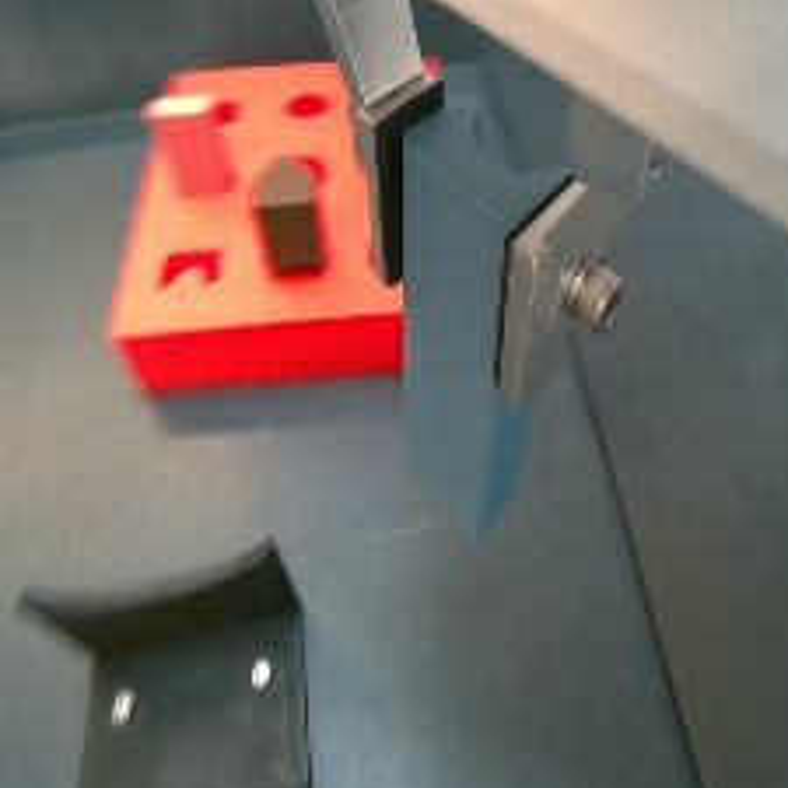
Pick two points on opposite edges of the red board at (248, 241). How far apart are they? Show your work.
Real size ≈ 23.1 cm
Endpoints: (235, 72), (260, 379)
Size in pixels = √((260 − 235)² + (379 − 72)²) = 308 px
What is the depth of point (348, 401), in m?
0.40
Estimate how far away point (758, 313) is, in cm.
31.2
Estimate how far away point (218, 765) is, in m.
0.29
